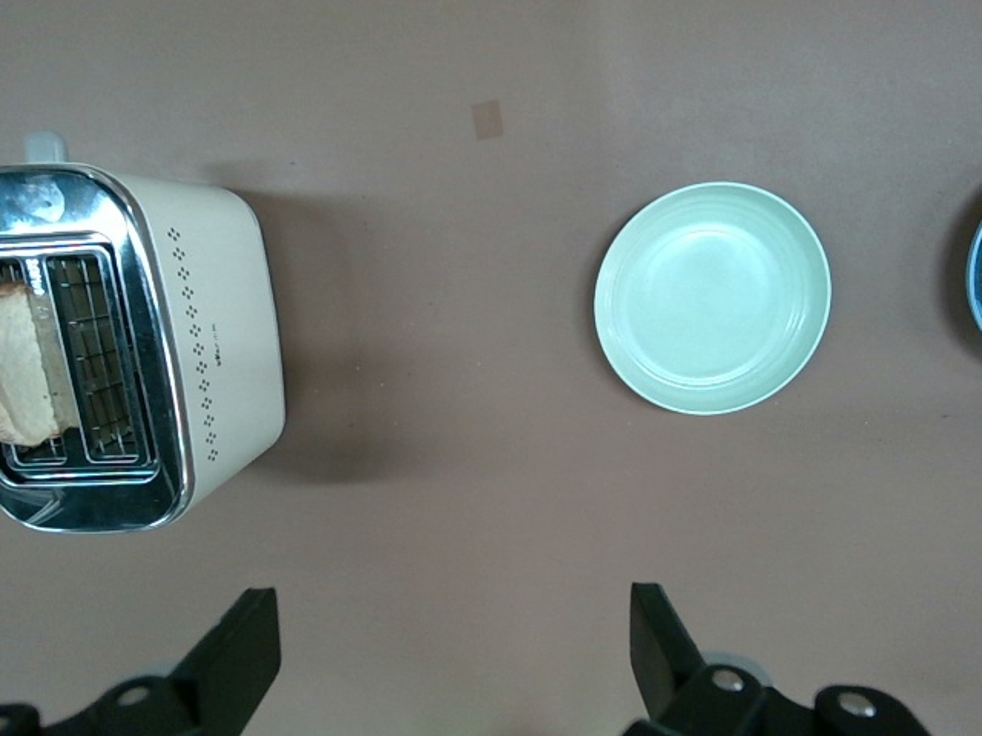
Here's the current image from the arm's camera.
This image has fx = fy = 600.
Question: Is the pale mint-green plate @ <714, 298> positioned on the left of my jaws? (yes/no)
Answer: no

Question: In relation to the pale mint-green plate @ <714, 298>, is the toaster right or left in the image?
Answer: left

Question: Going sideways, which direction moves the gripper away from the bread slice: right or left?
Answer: right

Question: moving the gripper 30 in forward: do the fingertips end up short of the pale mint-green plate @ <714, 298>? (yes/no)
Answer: no

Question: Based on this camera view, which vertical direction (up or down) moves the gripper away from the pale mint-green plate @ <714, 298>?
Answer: down

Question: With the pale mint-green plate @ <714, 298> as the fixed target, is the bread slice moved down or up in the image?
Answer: up

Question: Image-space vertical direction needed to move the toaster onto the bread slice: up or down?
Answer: down

